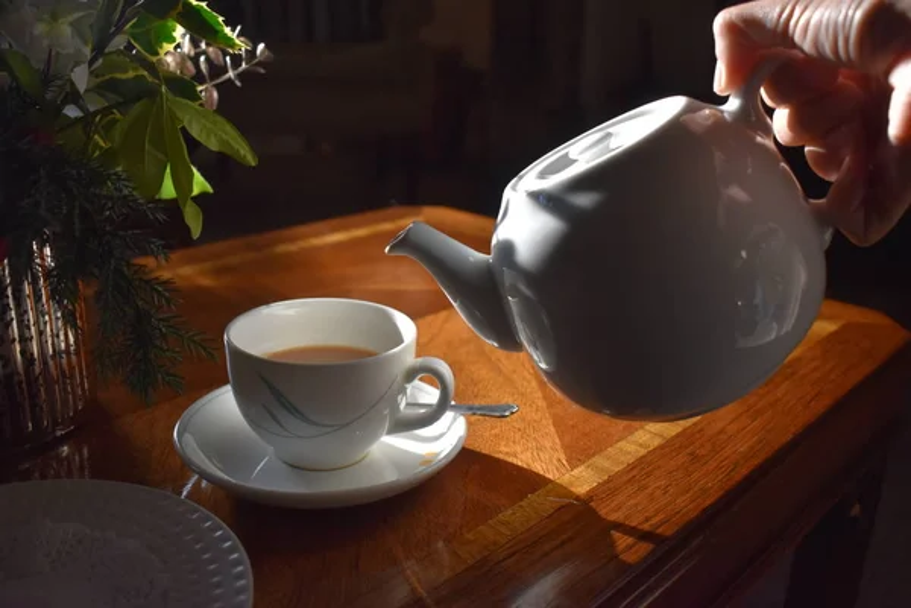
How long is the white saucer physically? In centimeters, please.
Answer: 14.6 centimetres.
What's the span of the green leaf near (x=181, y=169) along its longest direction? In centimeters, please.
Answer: 7.5 centimetres.
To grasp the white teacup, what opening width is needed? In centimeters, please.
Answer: 8.9 centimetres.
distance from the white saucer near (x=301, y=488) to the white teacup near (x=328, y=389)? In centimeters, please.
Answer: 5.4 centimetres.
